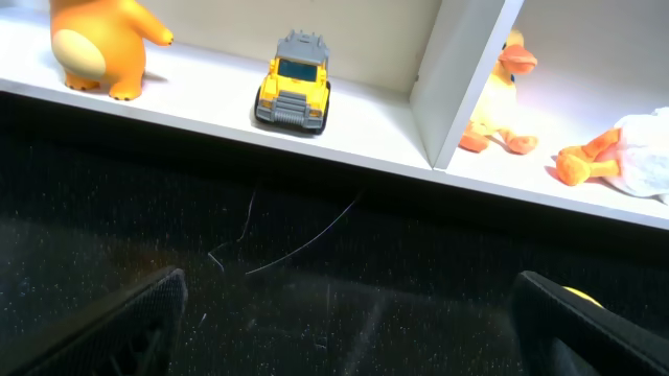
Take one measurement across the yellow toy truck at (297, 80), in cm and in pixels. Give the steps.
Real span ≈ 7.9 cm
Edges: (288, 123), (308, 35)
Span in the image = √((308 - 288)² + (123 - 35)²) = 90 px
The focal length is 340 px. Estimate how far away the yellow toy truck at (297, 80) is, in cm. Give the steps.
Distance from the camera = focal length × real span / span in the image = 340 × 7.9 / 90 = 29.8 cm
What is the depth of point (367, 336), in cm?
25.4
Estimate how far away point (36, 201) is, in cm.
29.9
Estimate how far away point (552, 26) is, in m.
0.36
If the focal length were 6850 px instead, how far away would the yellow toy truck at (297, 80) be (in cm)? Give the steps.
Distance from the camera = focal length × real span / span in the image = 6850 × 7.9 / 90 = 601.3 cm
